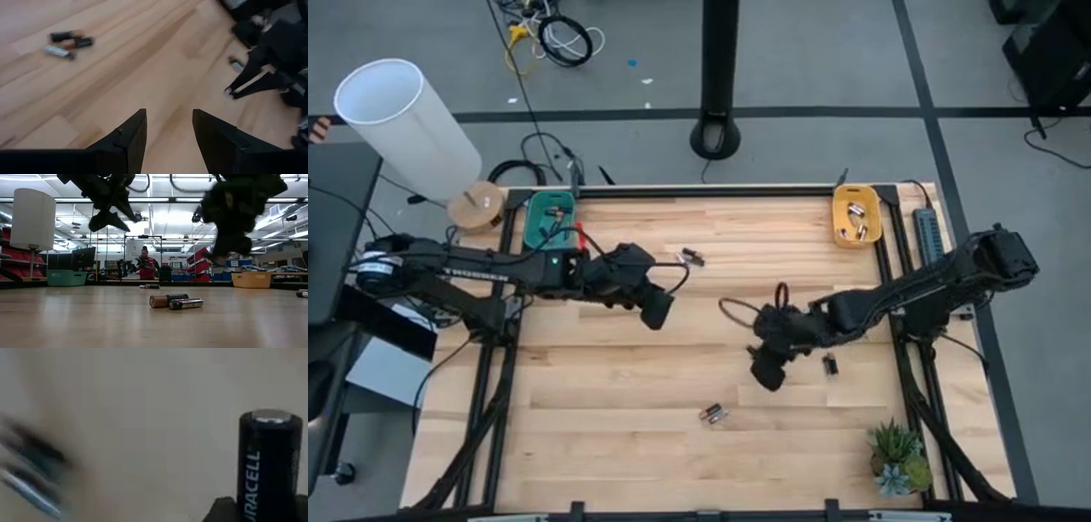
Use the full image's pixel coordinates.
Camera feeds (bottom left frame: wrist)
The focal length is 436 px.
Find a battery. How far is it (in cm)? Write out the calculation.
Location: (268, 503)
Edges: (240, 512), (293, 514)
Span in pixels = √((293 − 240)² + (514 − 512)²) = 53 px
Actual span ≈ 1.1 cm
Distance from the camera = focal length × actual span / span in pixels = 436 × 1.1 / 53 = 9.0 cm
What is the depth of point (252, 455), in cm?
9.2
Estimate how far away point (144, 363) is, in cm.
20.2
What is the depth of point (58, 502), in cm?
21.2
